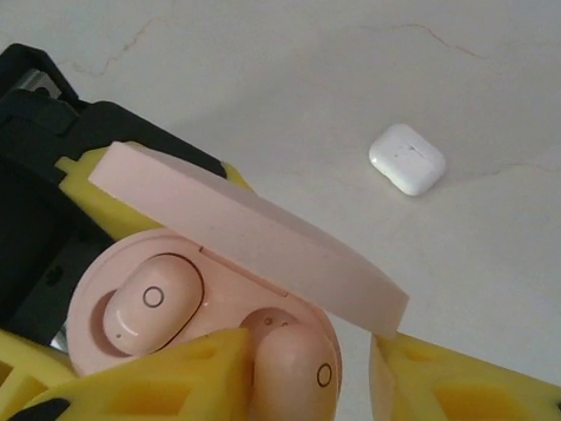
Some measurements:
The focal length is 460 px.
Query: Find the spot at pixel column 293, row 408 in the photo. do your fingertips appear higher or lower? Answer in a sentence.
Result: The fingertips are higher in the photo.
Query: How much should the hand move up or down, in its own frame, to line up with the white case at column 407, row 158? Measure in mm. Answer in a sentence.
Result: Move 75 mm down.
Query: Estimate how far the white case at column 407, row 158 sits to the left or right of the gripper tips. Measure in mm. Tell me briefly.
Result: Something like 80 mm to the right.
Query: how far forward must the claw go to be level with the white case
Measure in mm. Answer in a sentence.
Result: It's 274 mm.
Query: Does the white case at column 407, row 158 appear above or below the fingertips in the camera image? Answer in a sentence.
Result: The white case at column 407, row 158 appears above the fingertips in the camera image.
